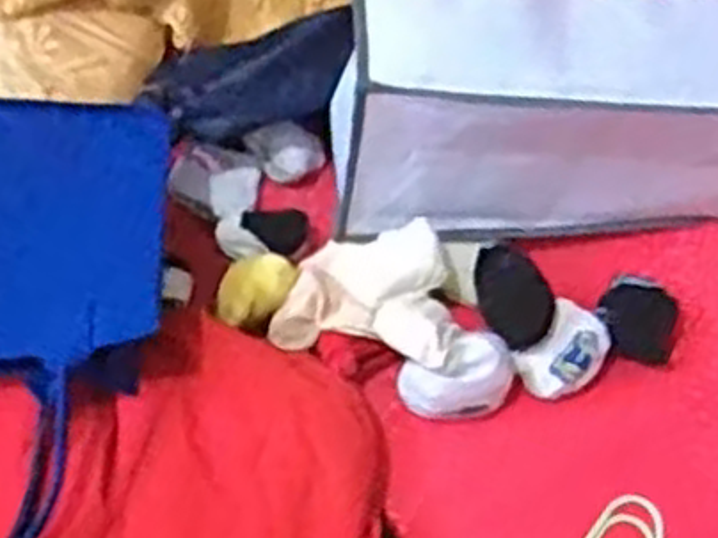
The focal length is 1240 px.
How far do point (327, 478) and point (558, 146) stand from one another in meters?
0.294

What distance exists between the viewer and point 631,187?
3.146 ft

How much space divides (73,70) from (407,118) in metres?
0.307

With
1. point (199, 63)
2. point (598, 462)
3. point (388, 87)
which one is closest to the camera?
point (388, 87)

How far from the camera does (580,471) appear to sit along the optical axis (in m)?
0.934

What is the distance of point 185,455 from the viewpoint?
0.868m

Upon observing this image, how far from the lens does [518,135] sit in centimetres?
89.4

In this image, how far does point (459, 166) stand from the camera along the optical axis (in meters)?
0.918

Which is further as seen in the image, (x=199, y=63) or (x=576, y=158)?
(x=199, y=63)

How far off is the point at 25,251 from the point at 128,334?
0.100m

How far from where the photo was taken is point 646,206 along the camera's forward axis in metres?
0.984

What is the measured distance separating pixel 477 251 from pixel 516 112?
0.145 m

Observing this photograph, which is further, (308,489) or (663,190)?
(663,190)

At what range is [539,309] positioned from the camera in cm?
95.1

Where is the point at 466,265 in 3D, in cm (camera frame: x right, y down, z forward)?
(8.6, -0.3, 98.6)

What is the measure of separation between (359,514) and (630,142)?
336 millimetres

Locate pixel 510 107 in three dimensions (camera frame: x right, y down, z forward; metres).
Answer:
(0.107, -0.114, 0.870)

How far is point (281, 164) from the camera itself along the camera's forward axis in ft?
3.346

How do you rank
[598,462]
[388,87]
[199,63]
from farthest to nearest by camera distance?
[199,63] → [598,462] → [388,87]

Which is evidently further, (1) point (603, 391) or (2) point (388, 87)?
(1) point (603, 391)

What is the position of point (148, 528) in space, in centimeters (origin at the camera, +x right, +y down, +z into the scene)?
(-14.3, 17.6, 84.6)

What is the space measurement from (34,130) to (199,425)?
247mm

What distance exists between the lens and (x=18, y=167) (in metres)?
0.898
